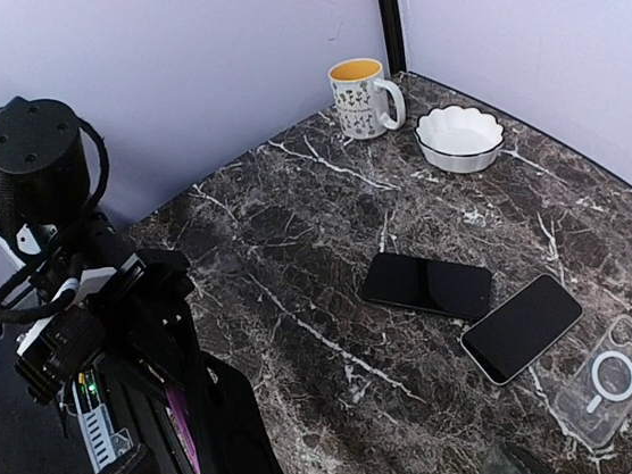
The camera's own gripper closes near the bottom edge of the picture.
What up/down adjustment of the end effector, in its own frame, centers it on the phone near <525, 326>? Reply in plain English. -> The up/down move of the end effector in its own frame that lines it up with the phone near <525, 326> is 12.7 cm down.
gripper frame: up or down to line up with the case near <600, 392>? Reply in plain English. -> For pointing at the case near <600, 392>, the required vertical shift in the gripper's frame is down.
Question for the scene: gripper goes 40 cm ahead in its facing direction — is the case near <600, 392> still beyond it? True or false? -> False.
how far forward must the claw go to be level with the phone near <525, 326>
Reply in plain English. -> The forward distance from the fingertips along the approach axis to the phone near <525, 326> is 25.5 cm.
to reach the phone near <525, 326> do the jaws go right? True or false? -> True.
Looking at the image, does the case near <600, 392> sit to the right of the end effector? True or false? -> True.
